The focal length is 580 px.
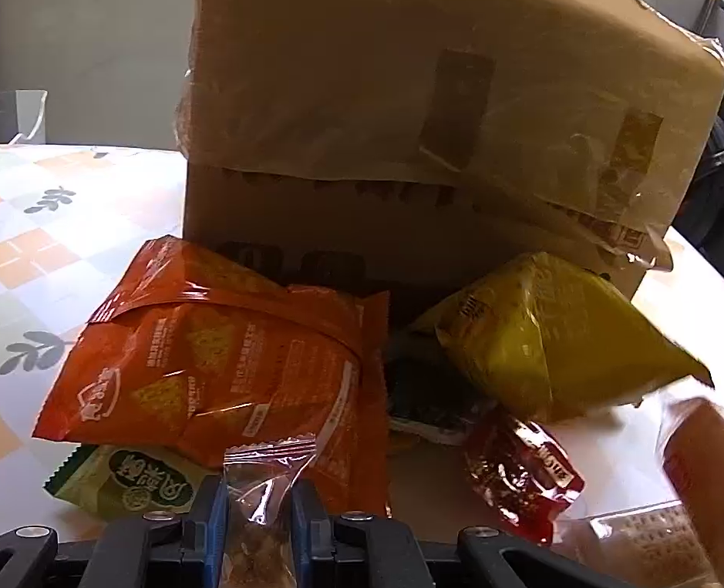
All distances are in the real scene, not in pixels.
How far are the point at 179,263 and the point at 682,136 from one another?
0.939 ft

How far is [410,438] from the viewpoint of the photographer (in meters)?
0.28

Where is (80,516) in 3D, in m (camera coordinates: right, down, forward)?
(-0.112, 0.090, 0.201)

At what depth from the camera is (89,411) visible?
0.19m

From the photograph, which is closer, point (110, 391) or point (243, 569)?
point (243, 569)

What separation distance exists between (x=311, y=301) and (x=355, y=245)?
0.07 metres

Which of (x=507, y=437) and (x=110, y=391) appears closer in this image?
(x=110, y=391)

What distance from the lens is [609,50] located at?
0.25 metres

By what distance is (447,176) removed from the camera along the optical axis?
0.929 ft

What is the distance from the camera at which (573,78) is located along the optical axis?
0.860 ft

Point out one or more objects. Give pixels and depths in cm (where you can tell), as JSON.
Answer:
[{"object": "red packet", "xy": [521, 473], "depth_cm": 26.2}, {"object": "orange chip bag", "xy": [220, 365], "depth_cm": 21.6}, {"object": "green packet", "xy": [128, 481], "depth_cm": 20.4}, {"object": "yellow bag", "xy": [552, 334], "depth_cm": 23.6}, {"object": "large cardboard box", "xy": [421, 88], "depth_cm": 25.5}, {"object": "small clear candy packet", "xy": [263, 527]}]

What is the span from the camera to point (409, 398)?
0.900ft

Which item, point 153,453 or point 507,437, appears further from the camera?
point 507,437

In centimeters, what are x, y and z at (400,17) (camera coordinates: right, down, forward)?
(2.1, -12.1, 23.4)

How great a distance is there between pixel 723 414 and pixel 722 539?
0.05 meters

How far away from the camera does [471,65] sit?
0.826 feet

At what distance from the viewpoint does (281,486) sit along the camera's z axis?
0.13m

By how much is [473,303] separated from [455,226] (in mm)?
55
